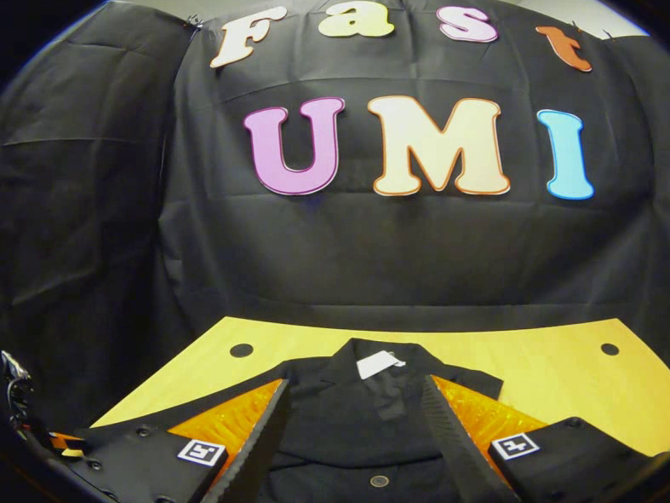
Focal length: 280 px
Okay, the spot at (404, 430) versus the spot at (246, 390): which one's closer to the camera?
The spot at (404, 430)
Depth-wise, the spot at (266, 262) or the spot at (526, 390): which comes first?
The spot at (526, 390)
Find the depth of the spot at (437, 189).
Roughly 688 millimeters
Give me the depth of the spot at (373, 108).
Roughly 670 millimeters
